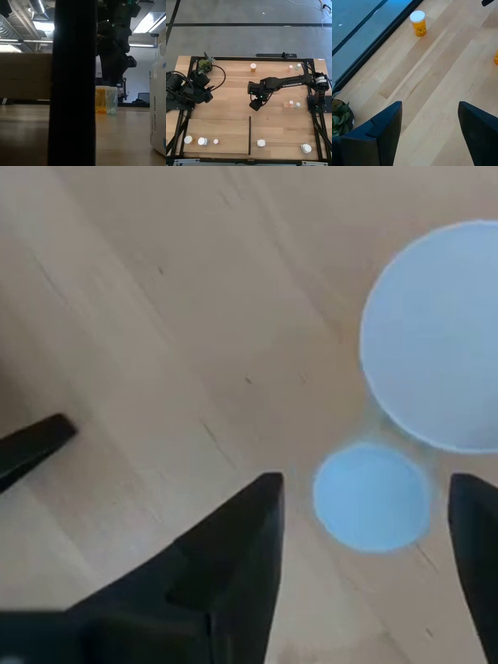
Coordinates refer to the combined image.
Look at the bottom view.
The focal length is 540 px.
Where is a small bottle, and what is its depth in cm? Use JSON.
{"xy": [370, 499], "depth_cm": 11.9}
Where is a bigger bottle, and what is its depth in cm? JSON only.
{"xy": [485, 336], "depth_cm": 10.1}
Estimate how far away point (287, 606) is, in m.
0.207
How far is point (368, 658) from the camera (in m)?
0.205
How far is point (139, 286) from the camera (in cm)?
18.6
